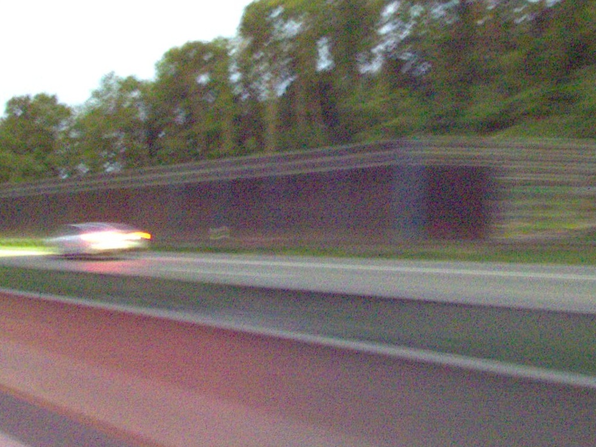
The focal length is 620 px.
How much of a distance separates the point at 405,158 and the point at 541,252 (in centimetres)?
710

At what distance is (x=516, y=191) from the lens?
1031 inches

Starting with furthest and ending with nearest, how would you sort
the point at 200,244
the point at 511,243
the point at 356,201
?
the point at 200,244
the point at 356,201
the point at 511,243

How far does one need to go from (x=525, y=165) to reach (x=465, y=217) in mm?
3436

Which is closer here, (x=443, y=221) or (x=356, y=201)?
(x=443, y=221)

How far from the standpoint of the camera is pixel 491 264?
21.0 metres

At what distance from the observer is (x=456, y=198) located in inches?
1016

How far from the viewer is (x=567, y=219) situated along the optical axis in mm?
26337

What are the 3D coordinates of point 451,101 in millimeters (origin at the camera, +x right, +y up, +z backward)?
(14151, 10867, -56704)

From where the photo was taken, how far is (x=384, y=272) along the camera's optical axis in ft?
60.1

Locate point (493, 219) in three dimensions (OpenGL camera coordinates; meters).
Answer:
(8.28, 0.16, -26.03)

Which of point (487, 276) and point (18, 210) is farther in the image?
point (18, 210)

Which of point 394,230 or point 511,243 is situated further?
point 394,230

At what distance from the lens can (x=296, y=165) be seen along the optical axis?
99.2 ft

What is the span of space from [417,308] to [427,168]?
633 inches

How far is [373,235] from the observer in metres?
26.9

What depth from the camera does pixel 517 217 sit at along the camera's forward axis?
1031 inches

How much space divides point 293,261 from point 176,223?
13678 millimetres

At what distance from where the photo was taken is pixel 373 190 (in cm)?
2699

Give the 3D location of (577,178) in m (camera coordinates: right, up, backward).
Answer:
(11.91, 1.88, -26.30)

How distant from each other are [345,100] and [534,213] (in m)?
44.4

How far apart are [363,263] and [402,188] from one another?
4.87m

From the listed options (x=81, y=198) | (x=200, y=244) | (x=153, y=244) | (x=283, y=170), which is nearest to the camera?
(x=153, y=244)
